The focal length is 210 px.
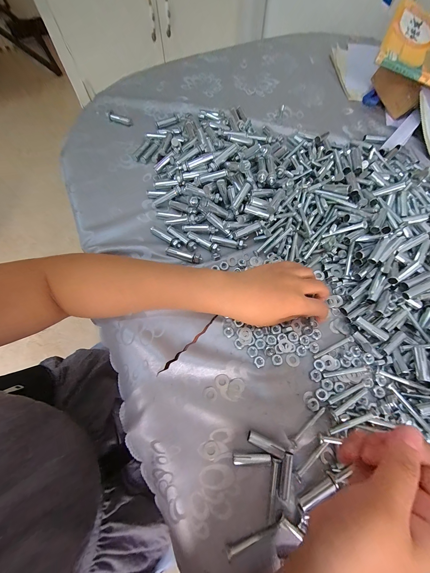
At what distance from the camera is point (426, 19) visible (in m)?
0.419

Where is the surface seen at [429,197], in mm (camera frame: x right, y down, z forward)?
(323, -134, 323)

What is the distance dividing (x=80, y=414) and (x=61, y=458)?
0.128 metres

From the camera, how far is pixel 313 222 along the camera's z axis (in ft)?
1.049

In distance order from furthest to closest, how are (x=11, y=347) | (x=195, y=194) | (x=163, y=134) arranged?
(x=11, y=347) > (x=163, y=134) > (x=195, y=194)

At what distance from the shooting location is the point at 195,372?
25.7 centimetres

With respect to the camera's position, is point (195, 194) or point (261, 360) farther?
point (195, 194)

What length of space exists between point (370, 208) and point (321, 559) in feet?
1.180

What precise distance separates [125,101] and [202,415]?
1.971 ft

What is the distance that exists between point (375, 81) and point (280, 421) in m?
0.691

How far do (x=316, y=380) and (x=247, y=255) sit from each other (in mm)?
184

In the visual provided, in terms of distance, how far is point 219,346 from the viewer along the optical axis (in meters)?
0.272

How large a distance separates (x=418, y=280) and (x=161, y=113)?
0.529 meters

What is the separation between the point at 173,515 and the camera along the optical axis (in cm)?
21.4

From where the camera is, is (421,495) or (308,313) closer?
(421,495)

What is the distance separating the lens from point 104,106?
1.452 feet

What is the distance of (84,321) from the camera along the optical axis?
3.489 feet

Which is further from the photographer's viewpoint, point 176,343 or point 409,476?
point 176,343

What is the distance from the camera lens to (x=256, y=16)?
0.929 meters

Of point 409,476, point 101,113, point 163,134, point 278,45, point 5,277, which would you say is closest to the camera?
point 409,476

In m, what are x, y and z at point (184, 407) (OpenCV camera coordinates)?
(-0.035, 0.138, 0.245)

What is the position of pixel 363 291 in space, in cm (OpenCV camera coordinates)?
(20.1, 0.7, 29.0)

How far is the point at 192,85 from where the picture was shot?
0.482 metres
